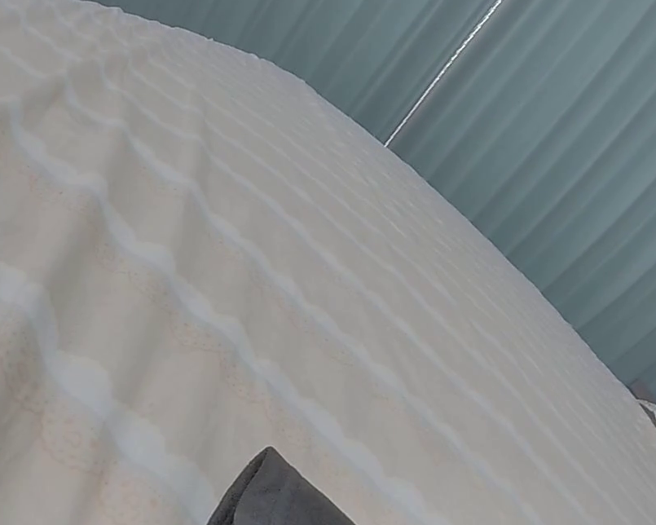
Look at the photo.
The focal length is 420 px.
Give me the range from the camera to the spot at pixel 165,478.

11.4 cm

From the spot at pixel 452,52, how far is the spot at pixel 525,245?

71.6 cm

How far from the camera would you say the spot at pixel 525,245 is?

152.4 cm

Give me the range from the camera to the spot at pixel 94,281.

15.8 cm

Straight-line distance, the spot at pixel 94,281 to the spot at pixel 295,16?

170.2 cm

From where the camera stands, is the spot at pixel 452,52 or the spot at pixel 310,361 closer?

The spot at pixel 310,361

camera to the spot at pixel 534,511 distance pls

25.6 cm

